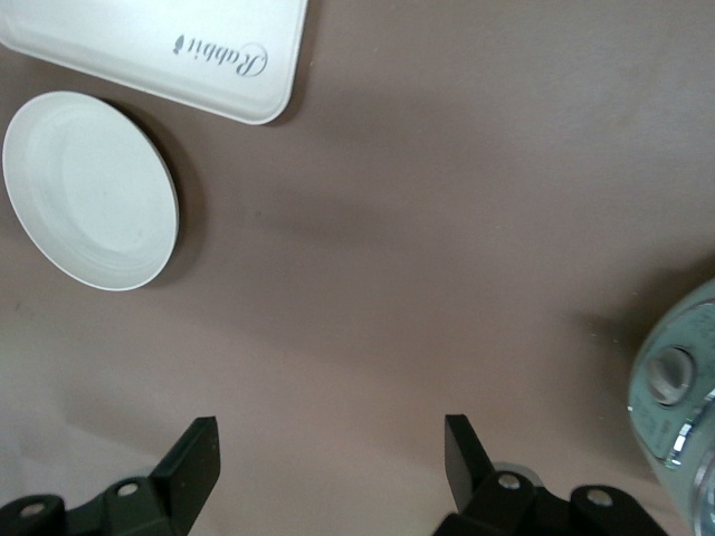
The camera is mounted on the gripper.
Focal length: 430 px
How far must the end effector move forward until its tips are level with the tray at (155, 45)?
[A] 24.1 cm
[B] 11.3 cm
[A] 24.1 cm
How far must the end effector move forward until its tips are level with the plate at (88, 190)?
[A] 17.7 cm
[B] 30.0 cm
[B] 30.0 cm
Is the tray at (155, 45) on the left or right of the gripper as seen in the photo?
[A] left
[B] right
[A] left
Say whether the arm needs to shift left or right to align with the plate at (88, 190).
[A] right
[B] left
[B] left
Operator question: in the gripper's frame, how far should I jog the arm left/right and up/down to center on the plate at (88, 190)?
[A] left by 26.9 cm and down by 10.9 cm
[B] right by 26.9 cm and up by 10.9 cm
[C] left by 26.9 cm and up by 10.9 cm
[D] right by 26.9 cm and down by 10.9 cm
[C] left by 26.9 cm and up by 10.9 cm
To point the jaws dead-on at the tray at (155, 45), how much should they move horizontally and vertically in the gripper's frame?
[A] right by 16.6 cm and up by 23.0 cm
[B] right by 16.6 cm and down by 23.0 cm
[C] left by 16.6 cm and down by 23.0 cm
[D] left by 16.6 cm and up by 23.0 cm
[D] left by 16.6 cm and up by 23.0 cm
